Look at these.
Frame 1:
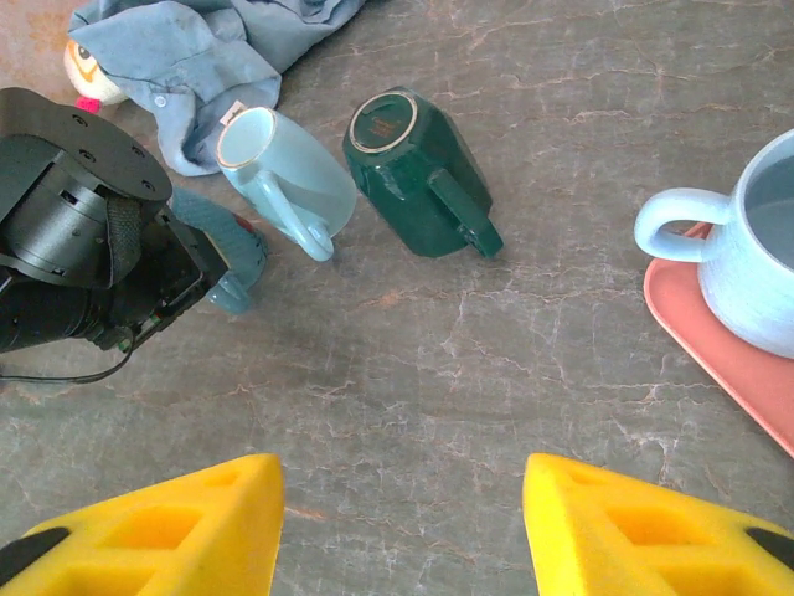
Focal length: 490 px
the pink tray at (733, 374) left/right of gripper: right
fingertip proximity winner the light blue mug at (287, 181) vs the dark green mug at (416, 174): dark green mug
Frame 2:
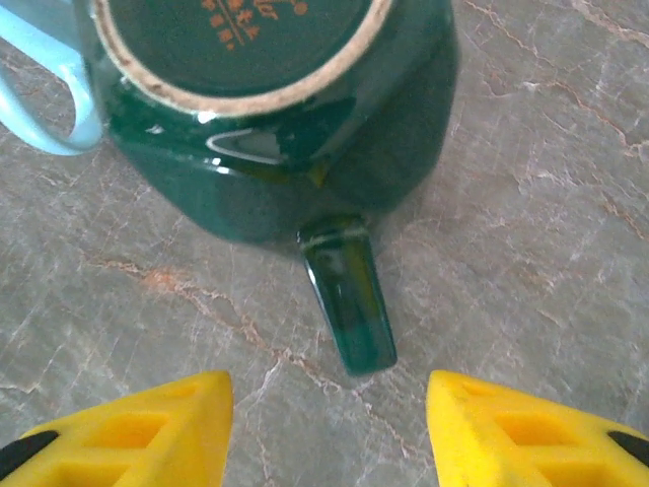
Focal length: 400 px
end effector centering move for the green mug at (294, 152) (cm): left: 0.5 and up: 5.9
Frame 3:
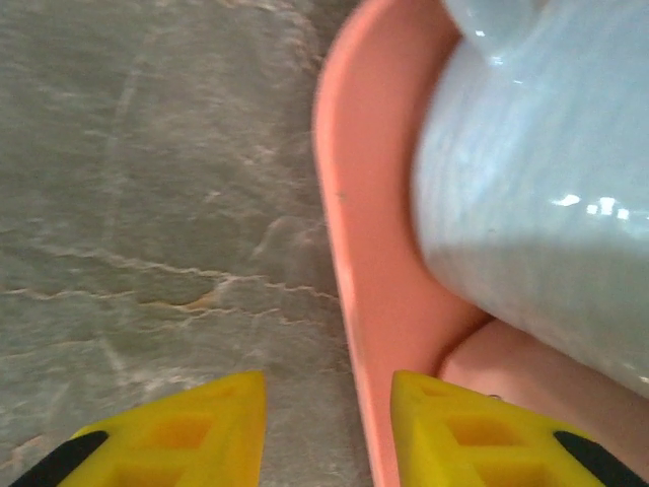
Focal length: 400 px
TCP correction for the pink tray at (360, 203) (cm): right: 0.8 and up: 3.6
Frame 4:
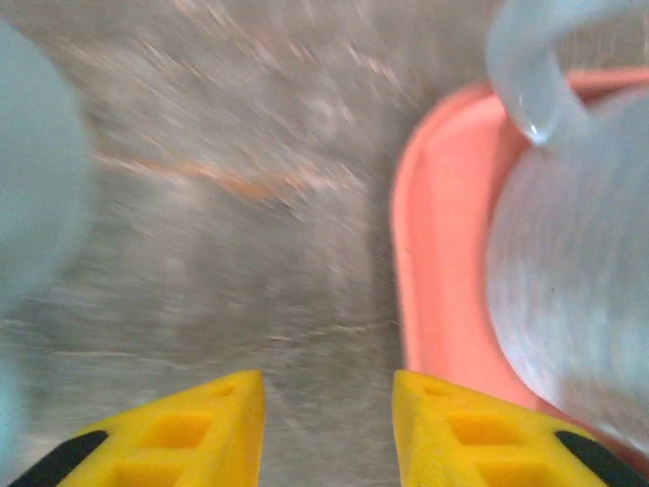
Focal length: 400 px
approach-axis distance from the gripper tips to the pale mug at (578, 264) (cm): 0.5
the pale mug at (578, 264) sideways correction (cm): right: 5.3
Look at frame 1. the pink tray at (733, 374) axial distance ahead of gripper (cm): 15.6
